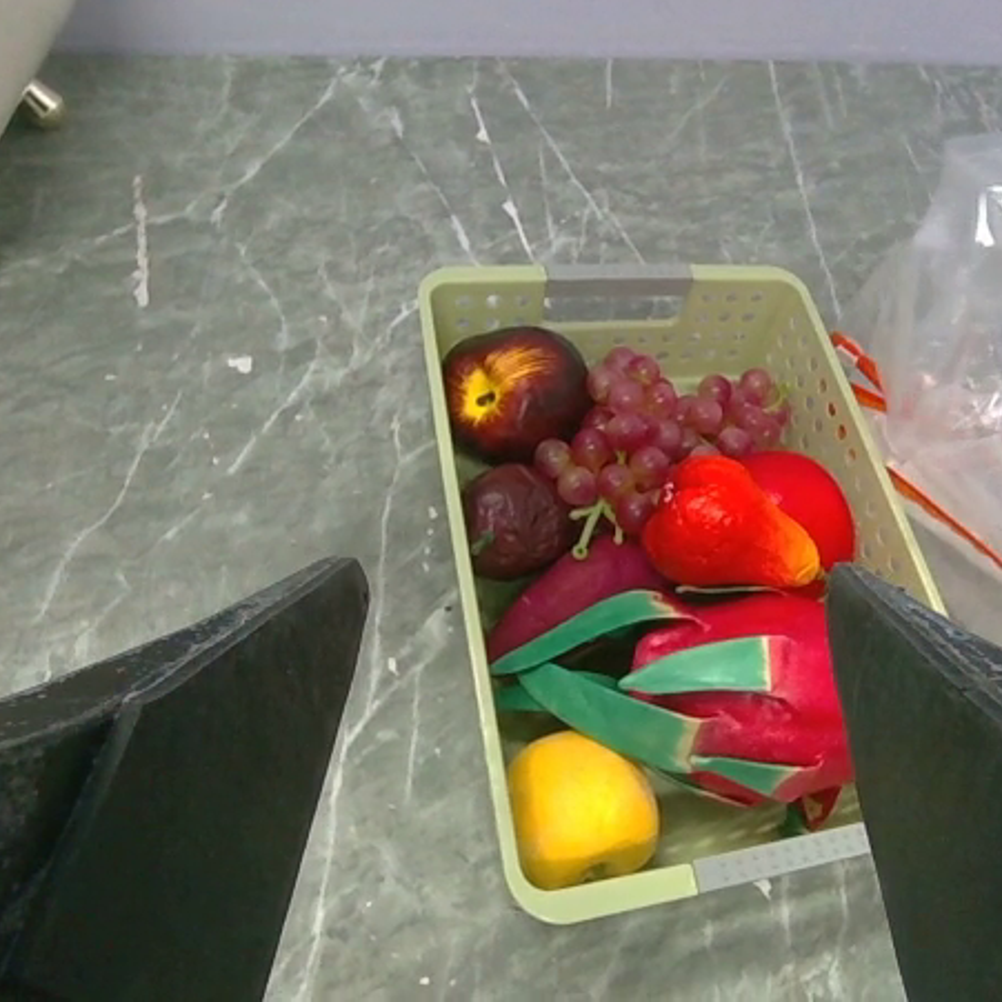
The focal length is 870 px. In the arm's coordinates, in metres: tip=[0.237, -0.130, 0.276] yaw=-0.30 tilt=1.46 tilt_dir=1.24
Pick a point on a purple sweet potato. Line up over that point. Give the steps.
Purple sweet potato: at (572, 585)
Spot straight below the gripper: (498, 816)
Gap right in the image ≈ 0.027 m
Gap up in the image ≈ 0.108 m
Image right, in the arm's axes = (cos(yaw), sin(yaw)) = (cos(-0.30), sin(-0.30)) = (0.955, -0.296)
Image up, in the arm's axes = (-sin(yaw), cos(yaw)) = (0.296, 0.955)
Move = gap right * image right + gap up * image up = 0.027 * (0.955, -0.296) + 0.108 * (0.296, 0.955) = (0.058, 0.095) m
Target = tip + move = (0.237, -0.130) + (0.058, 0.095) = (0.295, -0.035) m
Distance to move = sqrt(0.058^2 + 0.095^2) = 0.111 m
Lined up before the move (within 0.02 m)? 0.111 >= 0.02, so no
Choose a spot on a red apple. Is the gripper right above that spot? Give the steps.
Red apple: at (518, 392)
Spot straight below the gripper: (498, 816)
Gap right in the image ≈ -0.007 m, after correcting for the viewing angle (in raw pixels, the point is right of the landing spot)
Gap up in the image ≈ 0.192 m
Image right, in the arm's axes = (cos(yaw), sin(yaw)) = (cos(-0.30), sin(-0.30)) = (0.955, -0.296)
Image up, in the arm's axes = (-sin(yaw), cos(yaw)) = (0.296, 0.955)
Move = gap right * image right + gap up * image up = -0.007 * (0.955, -0.296) + 0.192 * (0.296, 0.955) = (0.050, 0.185) m
Target = tip + move = (0.237, -0.130) + (0.050, 0.185) = (0.287, 0.055) m
Distance to move = sqrt(0.050^2 + 0.185^2) = 0.192 m
Lined up (within 0.02 m)? 0.192 >= 0.02, so no
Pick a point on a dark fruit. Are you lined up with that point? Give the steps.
Dark fruit: at (523, 529)
Spot straight below the gripper: (498, 816)
Gap right in the image ≈ 0.003 m
Gap up in the image ≈ 0.126 m
Image right, in the arm's axes = (cos(yaw), sin(yaw)) = (cos(-0.30), sin(-0.30)) = (0.955, -0.296)
Image up, in the arm's axes = (-sin(yaw), cos(yaw)) = (0.296, 0.955)
Move = gap right * image right + gap up * image up = 0.003 * (0.955, -0.296) + 0.126 * (0.296, 0.955) = (0.040, 0.119) m
Target = tip + move = (0.237, -0.130) + (0.040, 0.119) = (0.277, -0.011) m
Distance to move = sqrt(0.040^2 + 0.119^2) = 0.126 m
Lined up (within 0.02 m)? 0.126 >= 0.02, so no
